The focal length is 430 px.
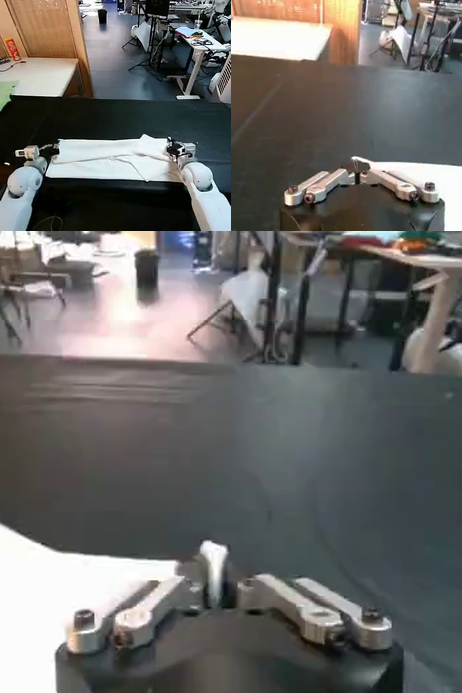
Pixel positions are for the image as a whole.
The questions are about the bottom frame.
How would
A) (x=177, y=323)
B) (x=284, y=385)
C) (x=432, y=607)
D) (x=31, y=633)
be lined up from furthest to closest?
(x=177, y=323)
(x=284, y=385)
(x=432, y=607)
(x=31, y=633)

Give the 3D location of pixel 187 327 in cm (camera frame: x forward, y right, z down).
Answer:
(374.0, -38.2, -116.7)

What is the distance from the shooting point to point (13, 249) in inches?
174.87

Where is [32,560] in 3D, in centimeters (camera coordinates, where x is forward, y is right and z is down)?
(21.9, -10.5, 5.2)

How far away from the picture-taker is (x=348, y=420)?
38.0 centimetres

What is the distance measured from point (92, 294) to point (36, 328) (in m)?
1.401

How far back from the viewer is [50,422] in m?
0.348

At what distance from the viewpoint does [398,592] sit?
0.222m

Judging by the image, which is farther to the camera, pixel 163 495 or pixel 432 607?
pixel 163 495

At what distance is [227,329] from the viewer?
3.697m

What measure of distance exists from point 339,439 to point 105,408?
201 millimetres

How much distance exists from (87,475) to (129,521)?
0.058 m

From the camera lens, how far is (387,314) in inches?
149.67

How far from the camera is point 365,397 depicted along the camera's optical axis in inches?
16.66

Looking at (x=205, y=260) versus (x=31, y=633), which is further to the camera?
(x=205, y=260)

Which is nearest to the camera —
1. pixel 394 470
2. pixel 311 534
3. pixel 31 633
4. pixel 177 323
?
pixel 31 633

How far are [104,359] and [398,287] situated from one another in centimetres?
383.4

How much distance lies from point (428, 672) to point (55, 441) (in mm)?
278

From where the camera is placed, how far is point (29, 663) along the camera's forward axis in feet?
0.560

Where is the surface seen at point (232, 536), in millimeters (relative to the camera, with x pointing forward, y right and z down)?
(246, 0, 42)

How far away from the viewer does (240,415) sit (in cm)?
37.7

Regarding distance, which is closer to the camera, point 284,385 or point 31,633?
point 31,633

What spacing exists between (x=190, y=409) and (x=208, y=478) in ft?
0.355
